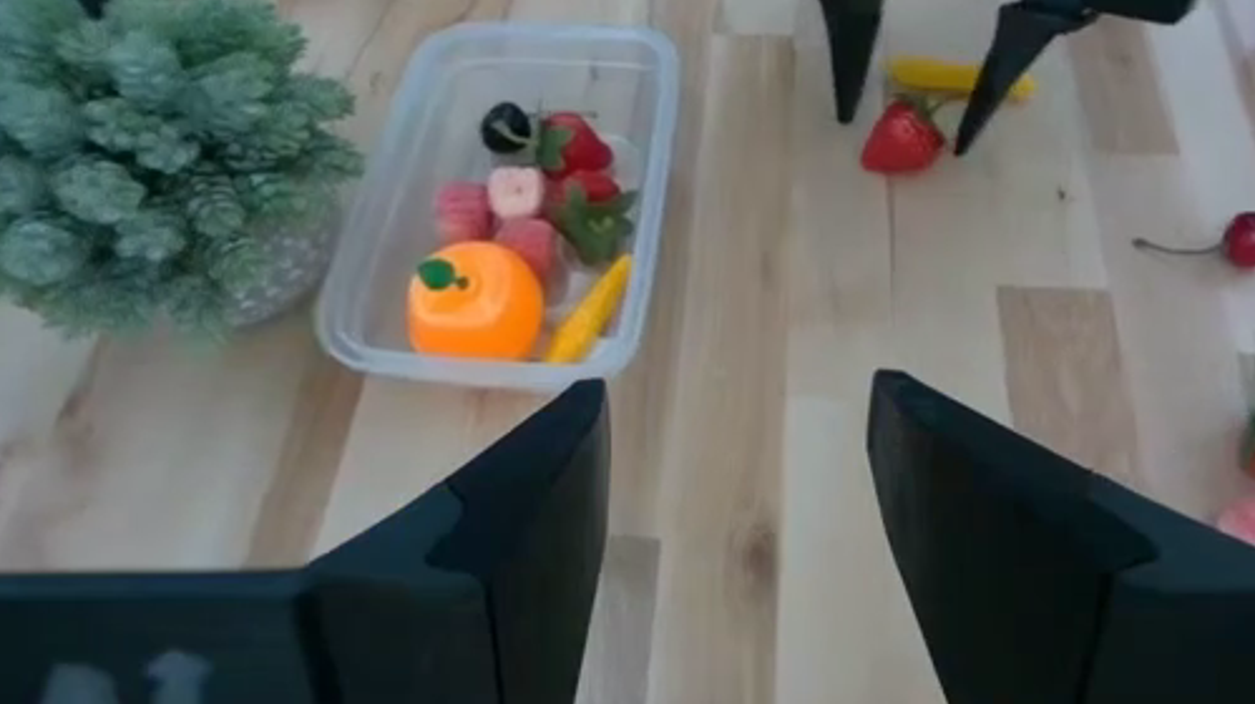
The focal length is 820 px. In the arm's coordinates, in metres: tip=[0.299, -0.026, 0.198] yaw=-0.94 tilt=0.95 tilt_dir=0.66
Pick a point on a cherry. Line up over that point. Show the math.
Cherry: pixel (1251, 240)
Going straight down, the gripper lands at: (716, 664)
Offset right in the picture: about 0.222 m
Offset up in the picture: about 0.150 m
Picture right, in the arm's axes = (cos(yaw), sin(yaw)) = (cos(-0.94), sin(-0.94)) = (0.590, -0.808)
Picture up, in the arm's axes = (-sin(yaw), cos(yaw)) = (0.808, 0.590)
Move = offset right * picture right + offset up * picture up = 0.222 * (0.590, -0.808) + 0.150 * (0.808, 0.590) = (0.252, -0.091) m
Goal = tip + move = (0.299, -0.026) + (0.252, -0.091) = (0.551, -0.117) m
Length of the move = sqrt(0.252^2 + (-0.091)^2) = 0.268 m
Lined up before the move (within 0.02 m)? 0.268 >= 0.02, so no
